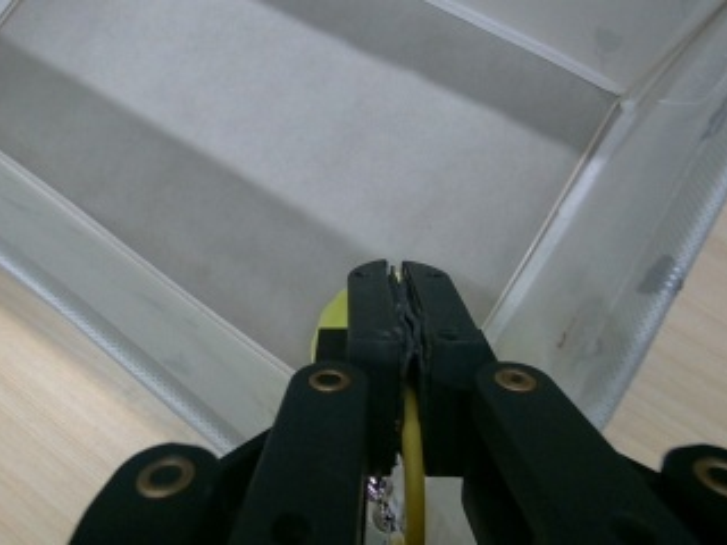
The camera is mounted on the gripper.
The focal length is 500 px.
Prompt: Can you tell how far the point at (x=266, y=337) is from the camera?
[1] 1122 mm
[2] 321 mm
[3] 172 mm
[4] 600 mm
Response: [2] 321 mm

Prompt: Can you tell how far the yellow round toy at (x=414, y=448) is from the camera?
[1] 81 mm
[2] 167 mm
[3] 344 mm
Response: [1] 81 mm

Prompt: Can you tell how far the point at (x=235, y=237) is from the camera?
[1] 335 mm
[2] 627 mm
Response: [1] 335 mm

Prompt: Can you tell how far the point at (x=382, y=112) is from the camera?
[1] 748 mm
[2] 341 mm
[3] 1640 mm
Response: [2] 341 mm

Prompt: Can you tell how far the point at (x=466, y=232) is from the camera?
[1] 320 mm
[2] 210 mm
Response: [1] 320 mm

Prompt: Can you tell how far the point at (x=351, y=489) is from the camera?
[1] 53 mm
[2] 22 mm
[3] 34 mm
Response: [1] 53 mm

